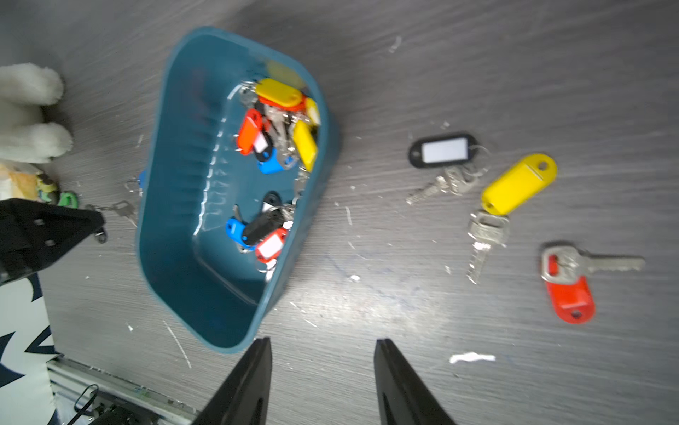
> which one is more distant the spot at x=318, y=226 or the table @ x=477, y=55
The spot at x=318, y=226.
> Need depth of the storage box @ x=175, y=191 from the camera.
26 centimetres.
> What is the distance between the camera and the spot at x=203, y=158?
26 centimetres.
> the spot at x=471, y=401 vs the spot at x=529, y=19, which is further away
The spot at x=471, y=401.
